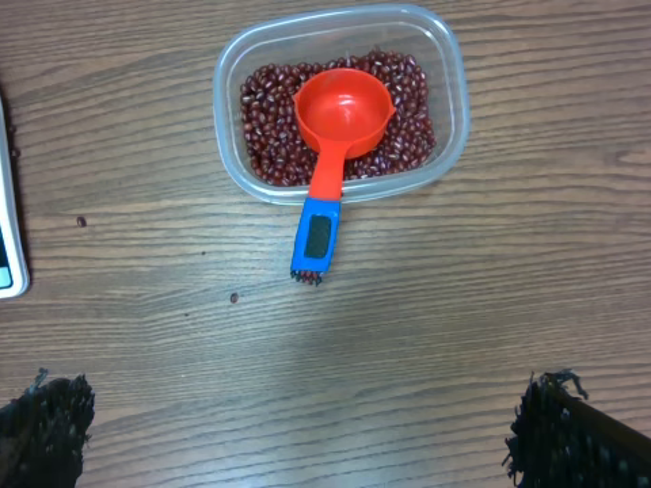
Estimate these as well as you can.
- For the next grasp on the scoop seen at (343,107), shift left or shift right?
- The scoop seen at (343,107)? right.
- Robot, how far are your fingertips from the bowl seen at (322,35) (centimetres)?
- Around 25.9 cm, I'd say.
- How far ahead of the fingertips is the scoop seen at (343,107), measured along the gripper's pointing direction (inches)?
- 10.0 in or so.
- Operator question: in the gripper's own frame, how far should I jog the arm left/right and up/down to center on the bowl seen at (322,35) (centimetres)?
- To line the gripper up with the bowl seen at (322,35) in its own frame, it should move 0.7 cm right and 7.5 cm up.
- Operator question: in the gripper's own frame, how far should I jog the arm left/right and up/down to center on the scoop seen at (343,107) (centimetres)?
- It's 2.4 cm right and 2.8 cm up in the gripper's frame.
